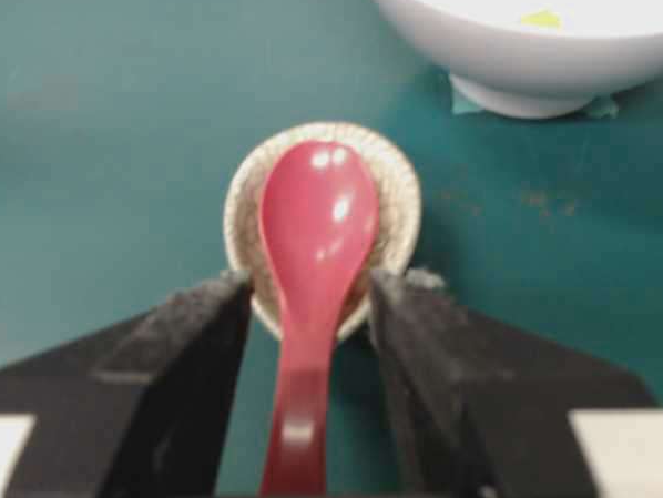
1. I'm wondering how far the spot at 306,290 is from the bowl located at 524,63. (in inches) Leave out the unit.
4.0
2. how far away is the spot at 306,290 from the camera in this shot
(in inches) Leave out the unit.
7.9
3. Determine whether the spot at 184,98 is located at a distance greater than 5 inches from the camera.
Yes
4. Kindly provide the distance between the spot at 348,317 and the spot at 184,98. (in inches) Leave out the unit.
5.8
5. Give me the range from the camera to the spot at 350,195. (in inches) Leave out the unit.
9.0
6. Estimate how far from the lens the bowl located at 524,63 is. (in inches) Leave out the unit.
9.0
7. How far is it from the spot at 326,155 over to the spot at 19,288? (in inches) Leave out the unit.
4.6
